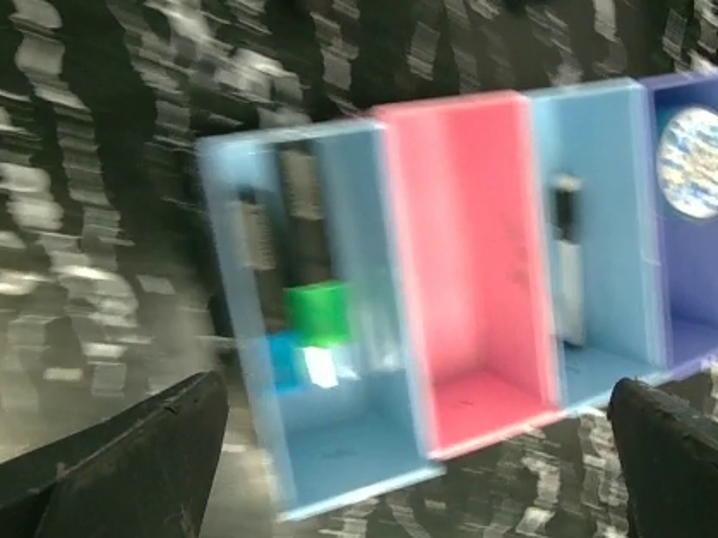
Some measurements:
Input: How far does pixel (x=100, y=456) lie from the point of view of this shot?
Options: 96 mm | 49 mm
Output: 96 mm
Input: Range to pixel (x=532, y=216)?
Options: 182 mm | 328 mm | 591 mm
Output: 328 mm
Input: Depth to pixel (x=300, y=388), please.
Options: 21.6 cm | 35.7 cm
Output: 35.7 cm
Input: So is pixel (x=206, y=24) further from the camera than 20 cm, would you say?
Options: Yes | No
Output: Yes
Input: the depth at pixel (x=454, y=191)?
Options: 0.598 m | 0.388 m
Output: 0.388 m
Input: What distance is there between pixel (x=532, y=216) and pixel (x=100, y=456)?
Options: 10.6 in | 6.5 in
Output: 10.6 in
